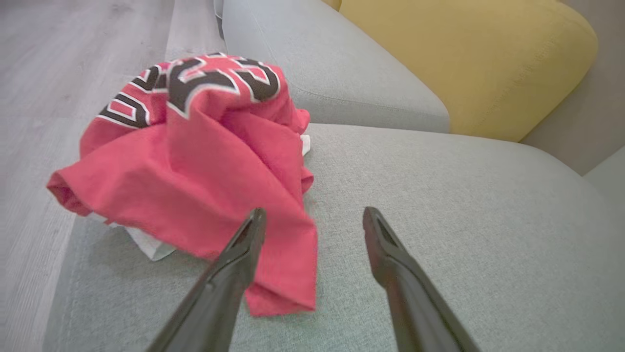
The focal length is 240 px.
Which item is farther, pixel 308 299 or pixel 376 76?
pixel 376 76

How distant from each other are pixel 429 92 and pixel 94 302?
90.9 centimetres

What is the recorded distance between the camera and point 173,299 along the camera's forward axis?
7.11 inches

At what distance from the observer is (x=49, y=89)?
0.805 m

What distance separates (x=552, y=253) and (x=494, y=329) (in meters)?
0.208

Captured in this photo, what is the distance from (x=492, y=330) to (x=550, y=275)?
15.6cm

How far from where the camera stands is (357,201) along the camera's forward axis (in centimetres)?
30.1

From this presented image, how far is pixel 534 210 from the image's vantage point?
0.409m

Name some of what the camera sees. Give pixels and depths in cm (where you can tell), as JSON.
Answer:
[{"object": "red garment", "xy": [195, 161]}, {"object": "seat", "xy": [439, 219], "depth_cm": 31.8}, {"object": "mustard-yellow back cushion", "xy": [464, 64], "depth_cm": 73.5}]

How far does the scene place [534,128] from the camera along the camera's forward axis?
77.5cm

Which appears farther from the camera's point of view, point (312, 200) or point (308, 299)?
point (312, 200)

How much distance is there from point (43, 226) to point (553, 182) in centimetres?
111.3

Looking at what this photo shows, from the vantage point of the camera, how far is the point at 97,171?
6.50 inches

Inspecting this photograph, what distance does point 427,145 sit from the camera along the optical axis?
474mm

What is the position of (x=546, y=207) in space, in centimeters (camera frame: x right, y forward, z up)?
(42.0, 42.9, -5.6)

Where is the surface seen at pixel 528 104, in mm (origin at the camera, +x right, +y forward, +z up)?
(588, 651, 196)

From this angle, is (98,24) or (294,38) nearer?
(294,38)

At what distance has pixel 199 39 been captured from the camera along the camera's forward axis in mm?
1464
